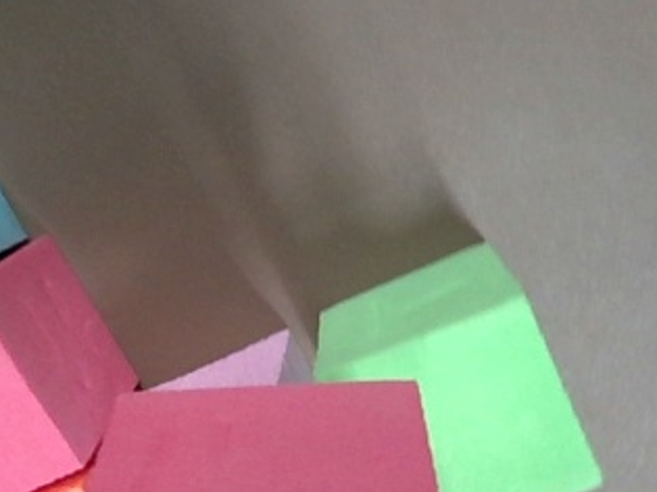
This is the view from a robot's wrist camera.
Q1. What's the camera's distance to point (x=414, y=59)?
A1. 25.2 cm

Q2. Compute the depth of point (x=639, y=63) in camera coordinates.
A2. 24.9 cm

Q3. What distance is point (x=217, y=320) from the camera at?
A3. 27.4 cm

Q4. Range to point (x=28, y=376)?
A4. 22.0 cm

